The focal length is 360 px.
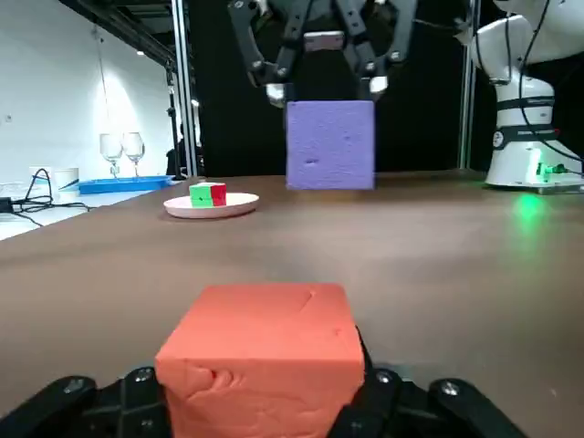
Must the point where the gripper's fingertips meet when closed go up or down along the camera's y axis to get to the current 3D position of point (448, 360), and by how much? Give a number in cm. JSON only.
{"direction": "down", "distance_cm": 2.7}

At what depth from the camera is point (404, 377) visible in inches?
7.30

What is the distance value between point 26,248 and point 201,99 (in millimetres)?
1136

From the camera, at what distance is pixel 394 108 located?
57.45 inches

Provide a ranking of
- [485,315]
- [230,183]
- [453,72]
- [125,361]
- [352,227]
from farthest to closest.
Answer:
1. [453,72]
2. [230,183]
3. [352,227]
4. [485,315]
5. [125,361]

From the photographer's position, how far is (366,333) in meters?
0.23

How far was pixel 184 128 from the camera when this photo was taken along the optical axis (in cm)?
148.2

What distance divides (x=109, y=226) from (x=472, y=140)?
140.6 cm

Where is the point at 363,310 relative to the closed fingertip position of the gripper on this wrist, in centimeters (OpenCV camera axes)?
(6.0, 1.4, 10.8)

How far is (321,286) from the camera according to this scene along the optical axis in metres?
0.14

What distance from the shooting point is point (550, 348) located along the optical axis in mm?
207

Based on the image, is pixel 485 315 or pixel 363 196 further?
pixel 363 196

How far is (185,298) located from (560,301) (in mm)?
295

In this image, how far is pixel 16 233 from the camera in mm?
587

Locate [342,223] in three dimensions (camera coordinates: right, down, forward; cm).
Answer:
(7.7, -0.2, 55.7)

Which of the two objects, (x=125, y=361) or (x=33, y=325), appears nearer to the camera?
(x=125, y=361)

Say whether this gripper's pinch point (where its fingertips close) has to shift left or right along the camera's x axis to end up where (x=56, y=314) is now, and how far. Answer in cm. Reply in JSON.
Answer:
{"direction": "left", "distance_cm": 17.8}

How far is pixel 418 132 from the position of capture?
148.2 cm

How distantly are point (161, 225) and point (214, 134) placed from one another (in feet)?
3.25

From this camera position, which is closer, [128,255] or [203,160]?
[128,255]

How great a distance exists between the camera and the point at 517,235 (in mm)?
450

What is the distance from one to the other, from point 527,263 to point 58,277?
0.47 metres

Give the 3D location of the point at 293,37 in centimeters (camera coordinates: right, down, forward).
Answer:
(0.0, -18.0, 33.9)

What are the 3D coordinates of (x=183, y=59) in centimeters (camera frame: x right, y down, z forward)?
(-44.2, -66.2, 141.7)

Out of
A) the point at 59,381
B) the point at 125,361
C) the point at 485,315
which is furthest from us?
the point at 485,315

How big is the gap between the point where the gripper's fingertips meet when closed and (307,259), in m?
0.23

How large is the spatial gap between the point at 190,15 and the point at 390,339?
1551 mm
